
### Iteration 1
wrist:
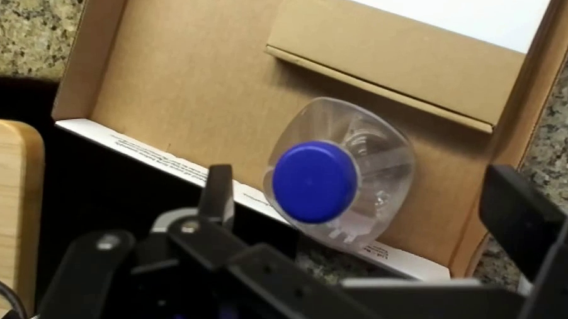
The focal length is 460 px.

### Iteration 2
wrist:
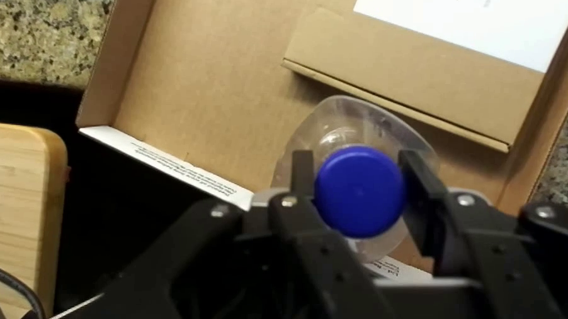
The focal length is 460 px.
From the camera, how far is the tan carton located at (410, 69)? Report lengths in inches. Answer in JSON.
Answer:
{"result_in": 12.0}
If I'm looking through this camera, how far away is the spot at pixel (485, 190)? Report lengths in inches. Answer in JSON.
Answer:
{"result_in": 12.5}
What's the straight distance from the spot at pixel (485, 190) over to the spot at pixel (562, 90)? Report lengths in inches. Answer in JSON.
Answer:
{"result_in": 3.1}
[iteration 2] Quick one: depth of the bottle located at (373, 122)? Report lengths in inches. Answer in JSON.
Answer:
{"result_in": 7.8}
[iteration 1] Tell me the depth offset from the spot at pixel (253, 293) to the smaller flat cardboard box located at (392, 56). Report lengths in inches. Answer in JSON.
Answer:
{"result_in": 8.6}
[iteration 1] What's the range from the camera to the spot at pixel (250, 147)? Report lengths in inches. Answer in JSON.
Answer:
{"result_in": 14.2}
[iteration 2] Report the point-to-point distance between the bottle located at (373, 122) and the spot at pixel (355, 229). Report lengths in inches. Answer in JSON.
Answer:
{"result_in": 2.4}
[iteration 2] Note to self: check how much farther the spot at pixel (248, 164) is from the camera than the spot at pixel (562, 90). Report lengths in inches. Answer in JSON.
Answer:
{"result_in": 3.6}
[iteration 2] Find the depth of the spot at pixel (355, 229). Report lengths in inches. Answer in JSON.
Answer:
{"result_in": 5.9}
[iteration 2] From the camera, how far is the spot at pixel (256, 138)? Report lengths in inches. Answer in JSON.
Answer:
{"result_in": 14.5}
